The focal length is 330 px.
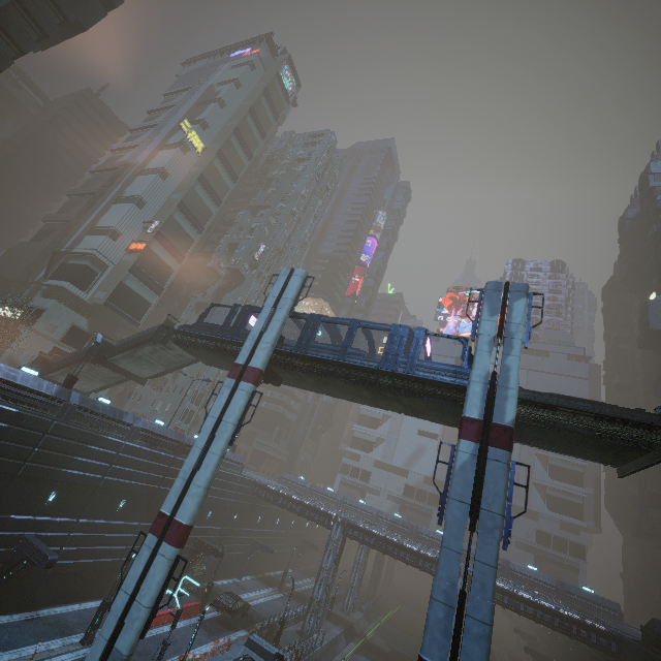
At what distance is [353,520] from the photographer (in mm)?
38875

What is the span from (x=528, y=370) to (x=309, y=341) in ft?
248

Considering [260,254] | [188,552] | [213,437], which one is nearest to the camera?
[213,437]

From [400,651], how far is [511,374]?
50.0 m

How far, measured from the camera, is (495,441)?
14.5 m

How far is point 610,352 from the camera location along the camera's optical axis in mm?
76375

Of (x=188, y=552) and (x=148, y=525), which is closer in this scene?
(x=148, y=525)

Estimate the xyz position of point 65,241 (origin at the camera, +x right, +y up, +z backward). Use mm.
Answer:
(-36471, 12299, -45500)

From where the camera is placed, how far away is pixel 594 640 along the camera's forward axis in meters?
28.0

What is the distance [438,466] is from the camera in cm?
7481

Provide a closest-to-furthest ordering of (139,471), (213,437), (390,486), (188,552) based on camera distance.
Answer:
(213,437) < (139,471) < (188,552) < (390,486)

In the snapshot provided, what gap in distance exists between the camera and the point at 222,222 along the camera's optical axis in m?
67.9

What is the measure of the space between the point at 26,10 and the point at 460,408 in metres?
48.0

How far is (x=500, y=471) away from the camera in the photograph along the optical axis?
13.9m

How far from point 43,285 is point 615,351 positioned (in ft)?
347

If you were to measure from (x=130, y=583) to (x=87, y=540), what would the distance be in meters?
13.7

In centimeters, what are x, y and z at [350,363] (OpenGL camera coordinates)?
(120, -195, -1977)

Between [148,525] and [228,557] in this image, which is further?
[228,557]

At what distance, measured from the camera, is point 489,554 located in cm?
1266

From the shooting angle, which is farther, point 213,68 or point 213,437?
point 213,68

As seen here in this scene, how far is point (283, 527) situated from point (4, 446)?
43728 mm

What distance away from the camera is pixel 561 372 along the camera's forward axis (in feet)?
251

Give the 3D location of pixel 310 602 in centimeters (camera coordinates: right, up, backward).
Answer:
(-219, -2954, -3588)
